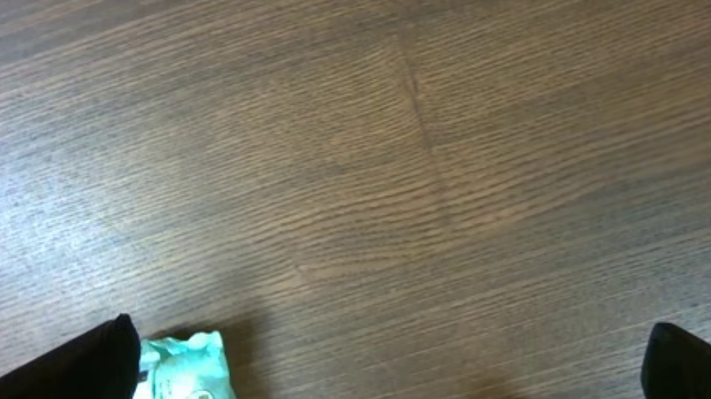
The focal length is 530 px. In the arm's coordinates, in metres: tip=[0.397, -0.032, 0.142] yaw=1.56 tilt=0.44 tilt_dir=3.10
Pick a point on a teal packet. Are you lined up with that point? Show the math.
Teal packet: at (186, 391)
Going straight down, the gripper lands at: (387, 234)
Gap right in the picture: about -0.083 m
Gap up in the picture: about -0.061 m
Picture right, in the arm's axes = (cos(yaw), sin(yaw)) = (cos(1.56), sin(1.56)) = (0.011, 1.000)
Picture up, in the arm's axes = (-sin(yaw), cos(yaw)) = (-1.000, 0.011)
Move = gap right * picture right + gap up * picture up = -0.083 * (0.011, 1.000) + (-0.061) * (-1.000, 0.011) = (0.060, -0.084) m
Target = tip + move = (0.397, -0.032) + (0.060, -0.084) = (0.457, -0.116) m
Distance to move = sqrt(0.060^2 + (-0.084)^2) = 0.103 m
Lined up (within 0.02 m)? 0.103 >= 0.02, so no
